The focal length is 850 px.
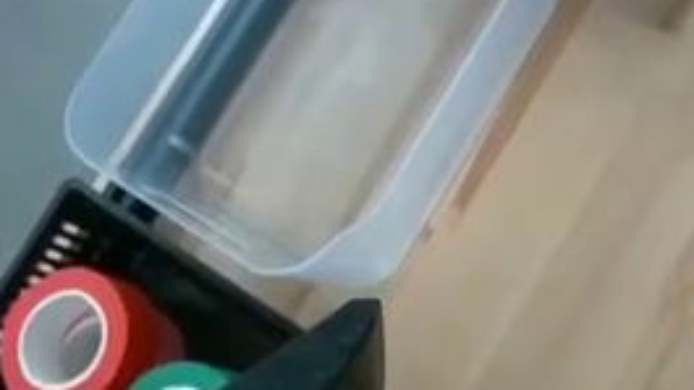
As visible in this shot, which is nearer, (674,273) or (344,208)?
(674,273)

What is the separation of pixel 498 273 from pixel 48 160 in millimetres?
1443

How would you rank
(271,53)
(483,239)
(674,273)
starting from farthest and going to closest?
(271,53), (483,239), (674,273)

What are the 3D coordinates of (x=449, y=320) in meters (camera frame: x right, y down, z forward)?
(0.045, 0.054, 0.362)

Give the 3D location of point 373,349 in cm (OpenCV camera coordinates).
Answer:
(0.3, 1.8, 9.9)

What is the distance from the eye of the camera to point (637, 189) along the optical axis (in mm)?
345

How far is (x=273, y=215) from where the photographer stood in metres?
0.410

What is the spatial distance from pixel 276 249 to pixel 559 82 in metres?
0.151

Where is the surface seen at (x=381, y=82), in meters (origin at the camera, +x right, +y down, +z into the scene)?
(0.018, -0.054, 0.410)

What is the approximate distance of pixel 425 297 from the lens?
0.370m

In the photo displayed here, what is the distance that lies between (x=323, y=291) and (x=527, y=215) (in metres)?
0.099

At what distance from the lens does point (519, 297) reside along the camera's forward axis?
1.157ft

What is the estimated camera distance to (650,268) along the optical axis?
0.334m

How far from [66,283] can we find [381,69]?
0.171 metres

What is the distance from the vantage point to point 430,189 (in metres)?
0.381

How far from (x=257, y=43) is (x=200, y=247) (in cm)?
10.6

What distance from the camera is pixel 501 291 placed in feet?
1.170

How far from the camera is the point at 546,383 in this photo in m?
0.338

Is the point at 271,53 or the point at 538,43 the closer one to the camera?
the point at 538,43

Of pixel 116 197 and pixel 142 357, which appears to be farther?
pixel 116 197

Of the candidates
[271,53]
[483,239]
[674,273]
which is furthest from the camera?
[271,53]

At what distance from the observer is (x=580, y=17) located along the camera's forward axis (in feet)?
1.243

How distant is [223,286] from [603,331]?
0.509ft
